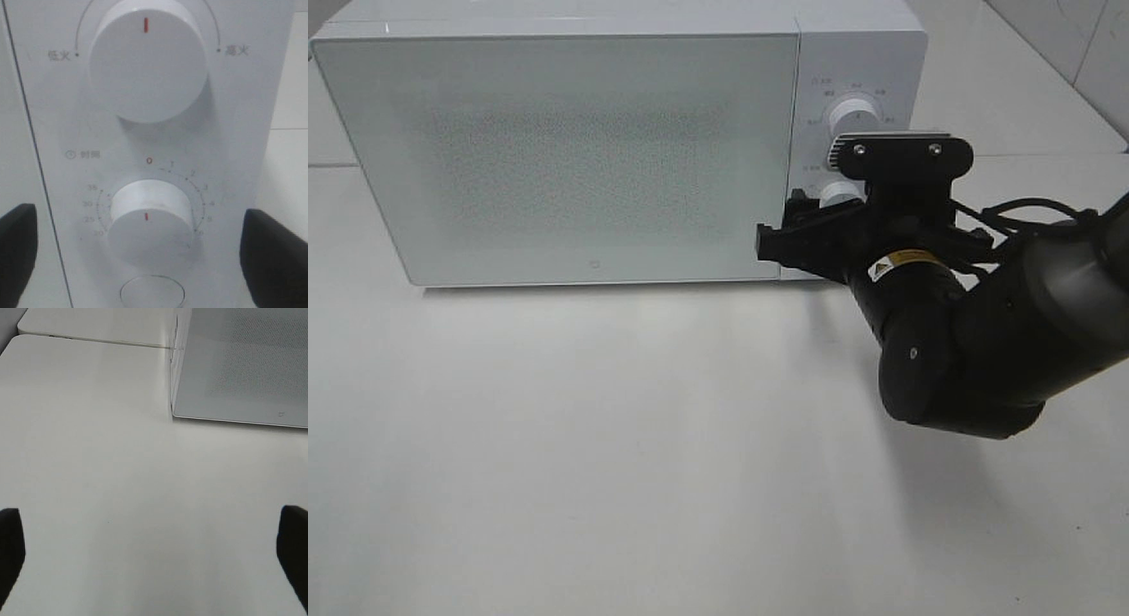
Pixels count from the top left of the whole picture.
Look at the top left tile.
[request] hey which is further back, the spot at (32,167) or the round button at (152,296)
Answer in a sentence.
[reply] The round button at (152,296), it's more distant.
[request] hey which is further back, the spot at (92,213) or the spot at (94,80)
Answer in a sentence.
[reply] The spot at (92,213), it's more distant.
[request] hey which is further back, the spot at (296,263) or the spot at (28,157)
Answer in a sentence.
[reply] The spot at (28,157), it's more distant.
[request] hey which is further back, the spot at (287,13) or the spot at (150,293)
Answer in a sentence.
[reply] The spot at (150,293), it's more distant.
